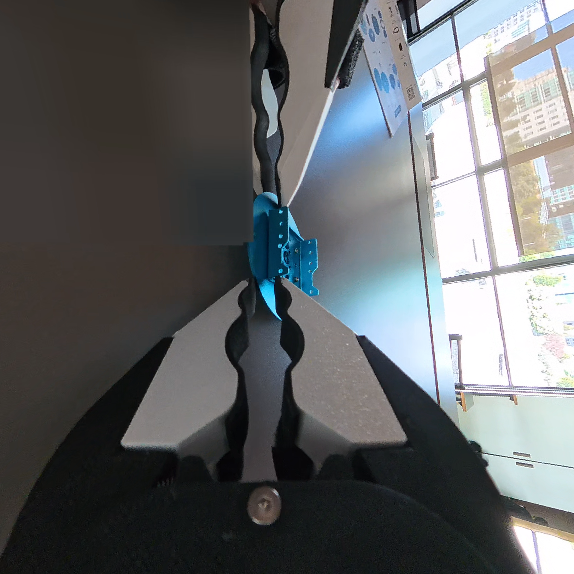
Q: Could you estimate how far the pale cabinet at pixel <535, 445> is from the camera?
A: approximately 2.68m
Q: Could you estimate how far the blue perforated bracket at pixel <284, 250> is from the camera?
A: approximately 0.16m
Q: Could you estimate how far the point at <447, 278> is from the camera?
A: approximately 3.43m
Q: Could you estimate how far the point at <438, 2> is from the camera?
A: approximately 4.11m
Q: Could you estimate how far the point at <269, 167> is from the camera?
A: approximately 0.17m
